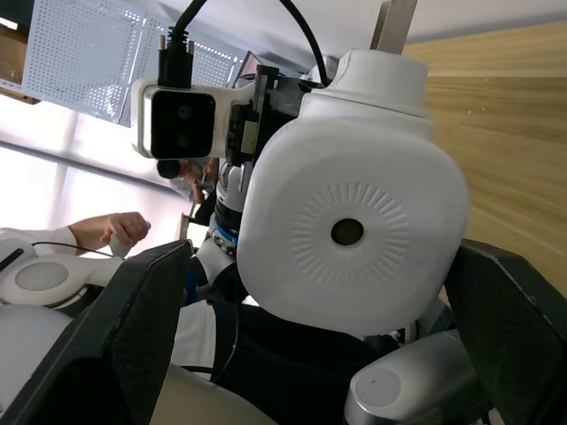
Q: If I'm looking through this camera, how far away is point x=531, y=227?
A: The camera is separated from point x=531, y=227 by 33.2 centimetres.
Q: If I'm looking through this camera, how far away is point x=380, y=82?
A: The camera is separated from point x=380, y=82 by 8.7 centimetres.
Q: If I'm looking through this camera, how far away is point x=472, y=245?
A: The camera is separated from point x=472, y=245 by 8.4 centimetres.
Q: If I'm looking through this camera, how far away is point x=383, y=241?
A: The camera is separated from point x=383, y=241 by 8.7 centimetres.
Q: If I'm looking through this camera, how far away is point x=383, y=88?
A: The camera is separated from point x=383, y=88 by 8.6 centimetres.
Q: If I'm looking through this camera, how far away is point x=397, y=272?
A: The camera is separated from point x=397, y=272 by 9.1 centimetres.
